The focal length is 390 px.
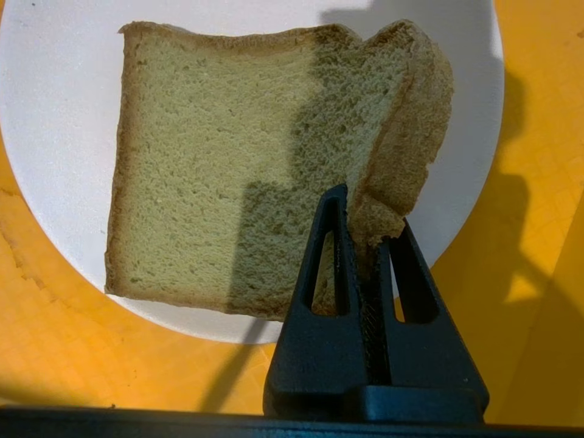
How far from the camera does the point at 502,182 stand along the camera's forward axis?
16.4 cm

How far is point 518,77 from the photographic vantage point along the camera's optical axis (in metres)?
0.157

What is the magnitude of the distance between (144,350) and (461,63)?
184 millimetres

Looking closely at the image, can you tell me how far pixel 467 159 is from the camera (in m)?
0.144

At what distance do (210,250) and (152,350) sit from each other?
0.253 ft

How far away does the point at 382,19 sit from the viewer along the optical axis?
0.470 ft

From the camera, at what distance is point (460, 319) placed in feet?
0.567

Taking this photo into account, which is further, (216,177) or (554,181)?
(554,181)

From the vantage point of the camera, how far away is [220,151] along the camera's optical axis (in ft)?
0.458

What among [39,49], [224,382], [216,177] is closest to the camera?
[216,177]

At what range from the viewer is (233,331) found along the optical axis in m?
0.162

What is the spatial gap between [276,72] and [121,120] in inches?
2.40

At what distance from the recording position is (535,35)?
155 millimetres

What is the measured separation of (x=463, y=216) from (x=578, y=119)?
71mm

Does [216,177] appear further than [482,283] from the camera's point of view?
No

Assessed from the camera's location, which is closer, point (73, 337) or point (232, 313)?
point (232, 313)

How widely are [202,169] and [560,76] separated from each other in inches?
5.94

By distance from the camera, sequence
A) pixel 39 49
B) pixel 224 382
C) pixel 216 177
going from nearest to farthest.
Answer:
pixel 216 177
pixel 39 49
pixel 224 382

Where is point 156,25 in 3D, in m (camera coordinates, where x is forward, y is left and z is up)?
(0.141, 0.047, 0.068)

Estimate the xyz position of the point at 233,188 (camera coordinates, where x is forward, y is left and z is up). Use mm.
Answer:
(140, 20, 11)

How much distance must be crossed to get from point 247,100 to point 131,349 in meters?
0.131

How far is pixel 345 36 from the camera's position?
0.411 feet

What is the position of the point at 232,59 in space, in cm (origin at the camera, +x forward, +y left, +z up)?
(13.6, 2.0, 5.5)
